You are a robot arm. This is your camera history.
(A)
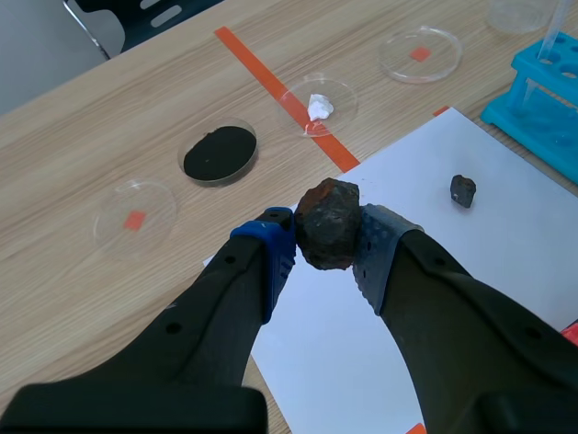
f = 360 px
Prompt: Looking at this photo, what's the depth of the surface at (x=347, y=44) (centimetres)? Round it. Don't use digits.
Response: Forty-five centimetres

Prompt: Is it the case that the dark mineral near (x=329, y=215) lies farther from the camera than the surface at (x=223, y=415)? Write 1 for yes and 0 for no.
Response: 1

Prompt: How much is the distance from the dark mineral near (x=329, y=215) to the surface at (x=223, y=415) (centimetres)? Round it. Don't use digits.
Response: Eight centimetres

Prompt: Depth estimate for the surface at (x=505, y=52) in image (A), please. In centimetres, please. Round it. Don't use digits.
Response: Forty centimetres

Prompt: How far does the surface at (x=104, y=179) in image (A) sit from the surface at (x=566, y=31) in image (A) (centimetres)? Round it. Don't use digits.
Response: Fifty-four centimetres

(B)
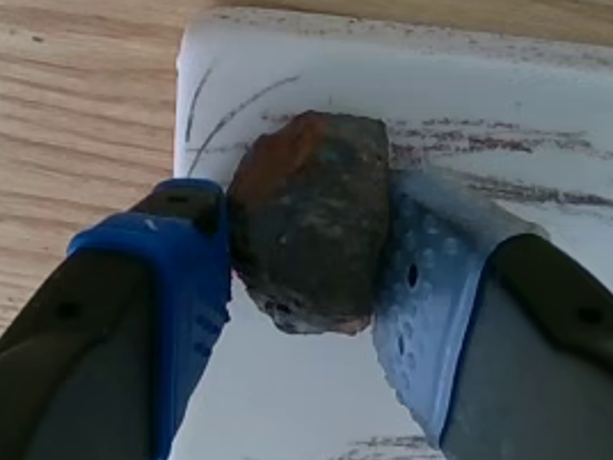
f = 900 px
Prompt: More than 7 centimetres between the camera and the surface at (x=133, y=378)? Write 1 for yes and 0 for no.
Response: 1

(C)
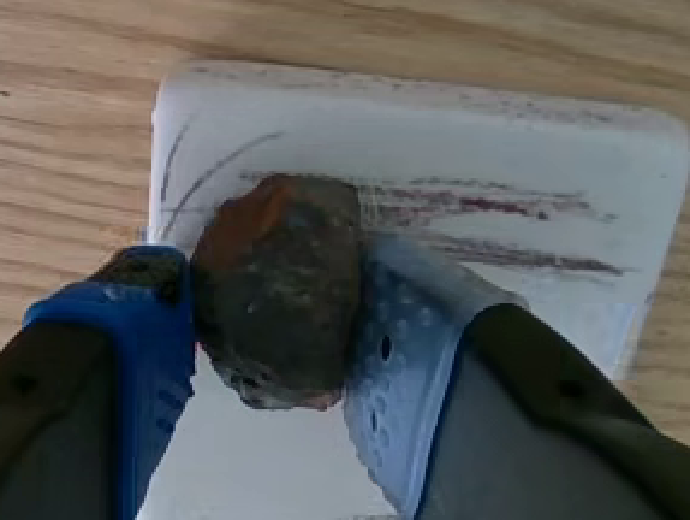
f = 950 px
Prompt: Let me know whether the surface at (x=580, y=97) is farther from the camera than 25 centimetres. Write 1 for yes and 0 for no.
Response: 0

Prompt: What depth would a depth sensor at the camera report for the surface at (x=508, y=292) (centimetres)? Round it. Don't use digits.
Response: Twelve centimetres

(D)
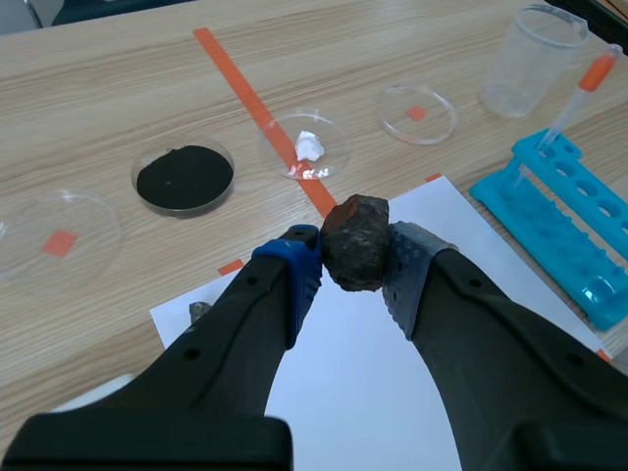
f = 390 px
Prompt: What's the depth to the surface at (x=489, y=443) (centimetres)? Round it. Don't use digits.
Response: Nine centimetres

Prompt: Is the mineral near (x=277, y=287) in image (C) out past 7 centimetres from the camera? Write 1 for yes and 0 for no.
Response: 1

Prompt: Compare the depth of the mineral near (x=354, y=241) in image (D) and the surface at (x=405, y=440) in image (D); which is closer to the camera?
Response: The mineral near (x=354, y=241) in image (D)

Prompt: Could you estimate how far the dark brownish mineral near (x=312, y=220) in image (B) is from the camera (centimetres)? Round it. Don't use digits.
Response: Thirteen centimetres

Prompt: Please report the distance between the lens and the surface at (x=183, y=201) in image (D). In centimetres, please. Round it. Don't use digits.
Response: Thirty-three centimetres

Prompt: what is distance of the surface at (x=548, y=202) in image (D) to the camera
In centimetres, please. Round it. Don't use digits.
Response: Thirty-six centimetres

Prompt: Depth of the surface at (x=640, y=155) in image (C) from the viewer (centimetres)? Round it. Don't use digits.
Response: Eleven centimetres

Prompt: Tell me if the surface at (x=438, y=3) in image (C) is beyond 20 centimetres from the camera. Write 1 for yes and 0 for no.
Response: 0

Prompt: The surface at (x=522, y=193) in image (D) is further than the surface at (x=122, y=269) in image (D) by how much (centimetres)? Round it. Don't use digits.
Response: Seven centimetres

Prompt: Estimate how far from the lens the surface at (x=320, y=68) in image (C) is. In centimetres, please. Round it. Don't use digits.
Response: Twelve centimetres

